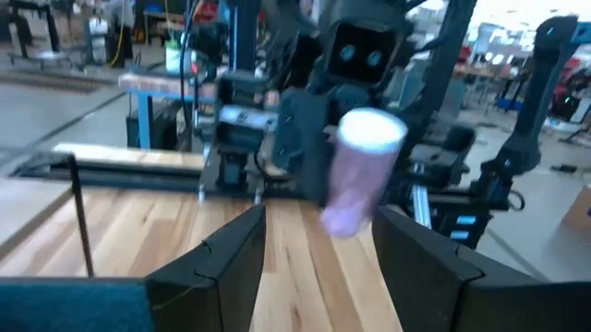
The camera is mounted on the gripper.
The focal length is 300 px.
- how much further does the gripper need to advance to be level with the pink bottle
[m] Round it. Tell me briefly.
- Something like 0.04 m.
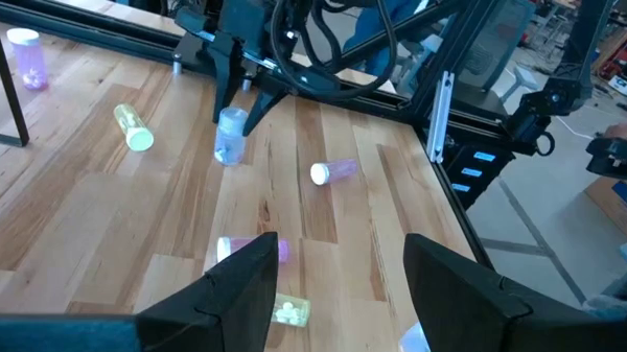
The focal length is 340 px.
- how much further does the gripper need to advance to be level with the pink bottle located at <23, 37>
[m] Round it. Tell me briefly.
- Something like 0.30 m.
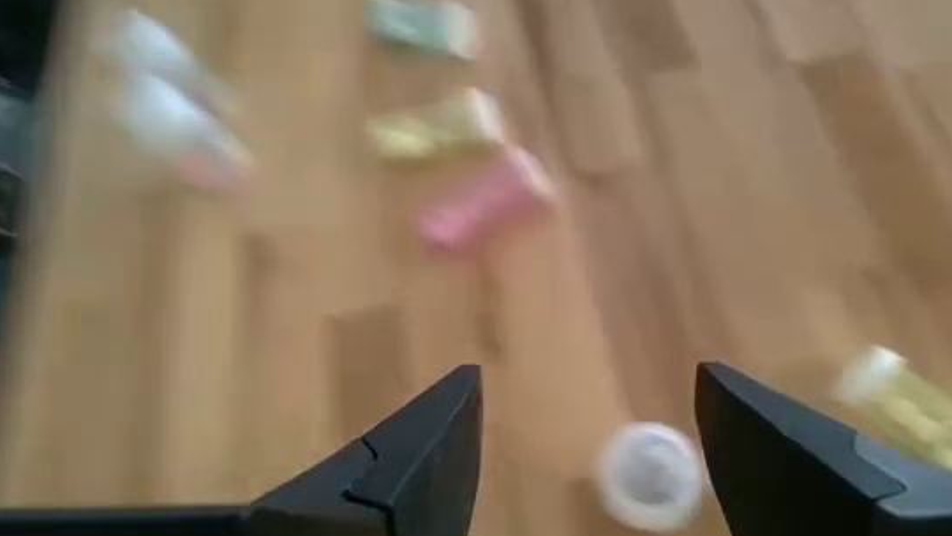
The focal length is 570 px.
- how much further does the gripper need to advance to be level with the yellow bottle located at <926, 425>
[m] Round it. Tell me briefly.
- Something like 0.09 m.
